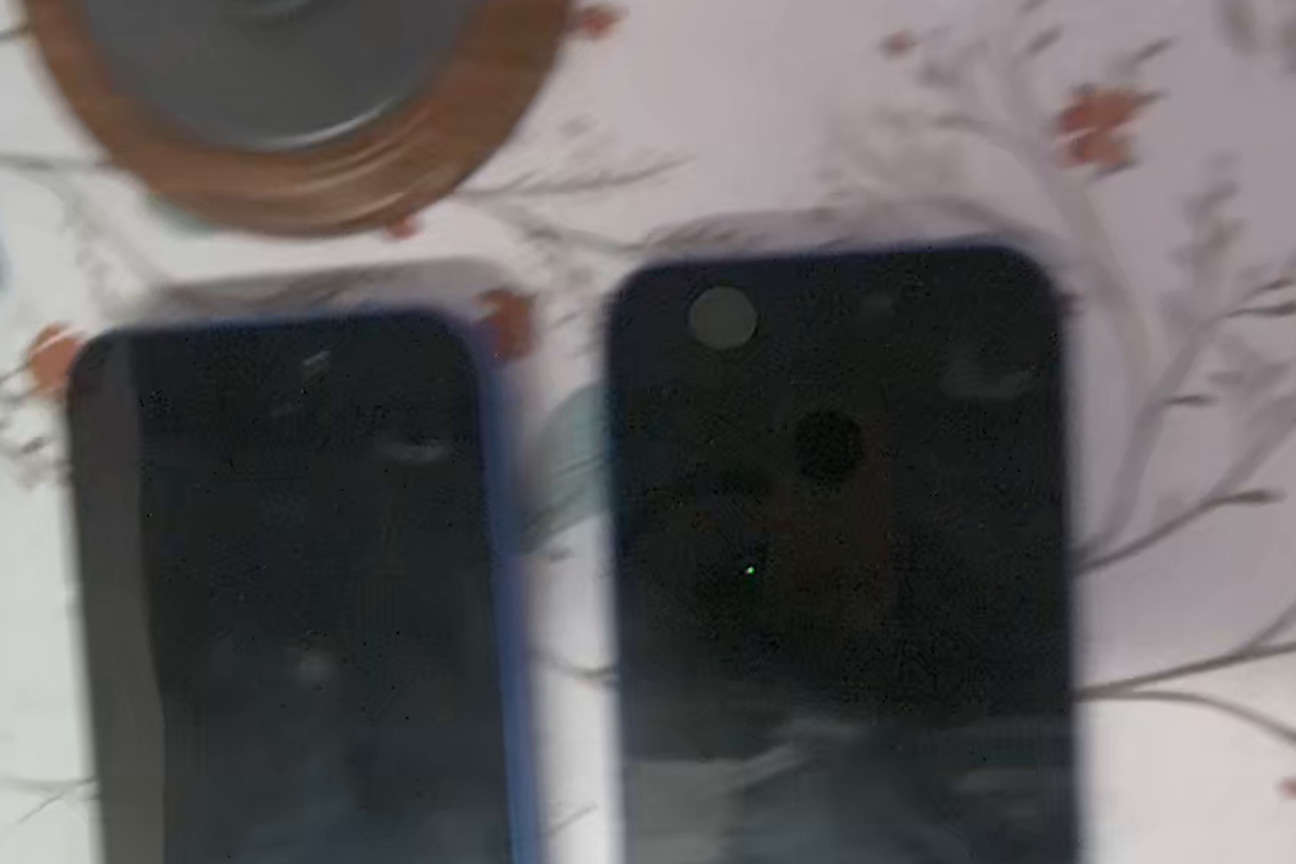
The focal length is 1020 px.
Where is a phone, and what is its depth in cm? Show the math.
Position in the image: (840, 403)
Opposite edges: (622, 766), (1075, 756)
Apparent span = sqrt((1075 - 622)**2 + (766 - 756)**2) = 453 px
Physical span ~ 6.7 cm
Distance from the camera = focal length * physical span / apparent span = 1020 * 6.7 / 453 = 15.1 cm
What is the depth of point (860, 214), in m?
0.160
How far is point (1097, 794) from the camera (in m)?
0.159
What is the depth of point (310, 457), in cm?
15.7
